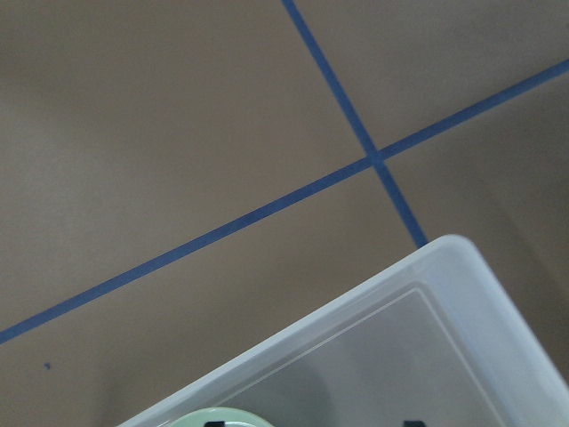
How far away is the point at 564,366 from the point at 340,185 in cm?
21.4

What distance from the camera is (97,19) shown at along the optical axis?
17.00 inches

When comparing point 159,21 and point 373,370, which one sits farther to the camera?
point 159,21

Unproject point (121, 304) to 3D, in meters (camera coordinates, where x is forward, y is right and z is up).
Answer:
(0.347, -0.137, -0.075)

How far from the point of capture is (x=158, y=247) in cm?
35.7

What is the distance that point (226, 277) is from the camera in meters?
0.344

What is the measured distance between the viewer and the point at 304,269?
0.338m

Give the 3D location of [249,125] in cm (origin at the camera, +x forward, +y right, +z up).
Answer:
(37.9, -3.3, 8.2)

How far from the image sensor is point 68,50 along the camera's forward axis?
1.395 feet

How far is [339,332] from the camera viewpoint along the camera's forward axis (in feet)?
1.053

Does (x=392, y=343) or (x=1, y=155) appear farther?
(x=1, y=155)

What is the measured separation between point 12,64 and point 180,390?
37.3 centimetres

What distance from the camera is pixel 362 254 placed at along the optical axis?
0.336 metres

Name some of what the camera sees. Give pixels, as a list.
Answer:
- bowl [214, 416]

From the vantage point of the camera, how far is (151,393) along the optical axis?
32.6 centimetres

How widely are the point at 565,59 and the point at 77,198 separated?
454mm

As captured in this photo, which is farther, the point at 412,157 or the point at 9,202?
the point at 9,202

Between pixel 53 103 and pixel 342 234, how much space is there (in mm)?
312
